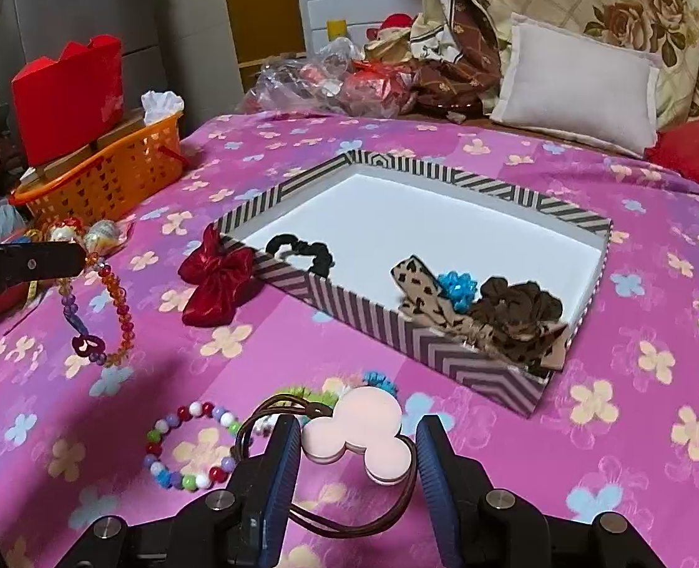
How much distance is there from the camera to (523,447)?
188 mm

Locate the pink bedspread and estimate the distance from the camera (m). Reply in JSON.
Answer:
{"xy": [660, 448], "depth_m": 0.165}

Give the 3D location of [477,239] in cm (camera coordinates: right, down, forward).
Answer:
(12.2, -4.4, 35.4)

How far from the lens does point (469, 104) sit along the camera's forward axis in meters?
0.839

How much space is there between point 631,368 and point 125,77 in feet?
5.085

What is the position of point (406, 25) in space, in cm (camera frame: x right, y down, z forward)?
(16.4, -77.1, 94.6)

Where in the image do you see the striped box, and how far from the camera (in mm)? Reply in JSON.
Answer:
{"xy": [479, 379], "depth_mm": 212}

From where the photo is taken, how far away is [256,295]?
1.075 ft

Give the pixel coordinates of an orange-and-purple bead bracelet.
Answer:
(111, 311)

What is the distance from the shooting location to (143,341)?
0.298 m

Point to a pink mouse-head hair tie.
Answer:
[364, 439]

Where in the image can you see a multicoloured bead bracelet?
[192, 448]

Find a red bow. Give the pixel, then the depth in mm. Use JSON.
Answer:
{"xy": [214, 276], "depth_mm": 323}

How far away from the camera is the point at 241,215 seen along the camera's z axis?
0.388m

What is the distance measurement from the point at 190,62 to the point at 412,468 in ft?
6.106

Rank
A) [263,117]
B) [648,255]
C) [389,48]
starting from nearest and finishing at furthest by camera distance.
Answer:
[648,255] → [263,117] → [389,48]

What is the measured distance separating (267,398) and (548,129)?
84.8cm

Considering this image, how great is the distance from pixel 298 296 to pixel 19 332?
0.368 m

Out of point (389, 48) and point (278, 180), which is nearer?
point (278, 180)

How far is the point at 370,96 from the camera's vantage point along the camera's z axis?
86.9 cm

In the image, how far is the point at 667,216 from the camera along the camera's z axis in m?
0.383

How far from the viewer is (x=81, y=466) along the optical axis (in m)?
0.201

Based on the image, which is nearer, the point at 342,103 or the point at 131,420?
the point at 131,420
